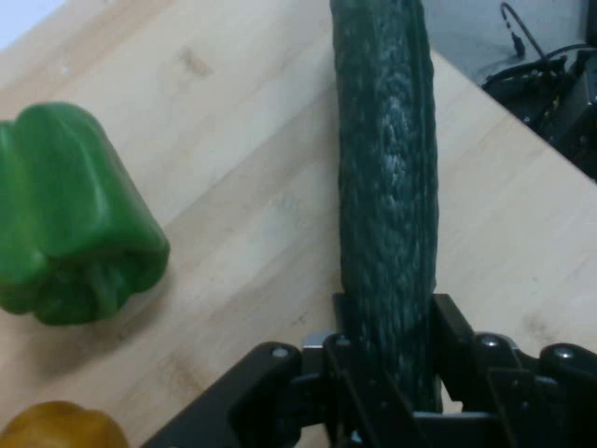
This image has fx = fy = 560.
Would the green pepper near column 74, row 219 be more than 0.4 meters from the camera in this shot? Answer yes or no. no
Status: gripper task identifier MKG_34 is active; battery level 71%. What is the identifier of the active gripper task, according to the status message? The identifier of the active gripper task is MKG_34.
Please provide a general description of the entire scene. The photo shows a light wooden surface seen from above, with a long dark green cucumber positioned between the black jaws of a gripper. A green bell pepper lies on the left, and part of an orange-yellow object is visible in the lower left corner. Dark cables and equipment can be seen beyond the edge of the surface in the upper right.
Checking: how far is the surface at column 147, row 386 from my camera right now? 0.245 meters
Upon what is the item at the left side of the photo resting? The item at the left side is resting on a light wooden surface.
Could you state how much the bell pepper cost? The price of the bell pepper cannot be determined from the photo.
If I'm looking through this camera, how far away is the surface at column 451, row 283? 0.253 meters
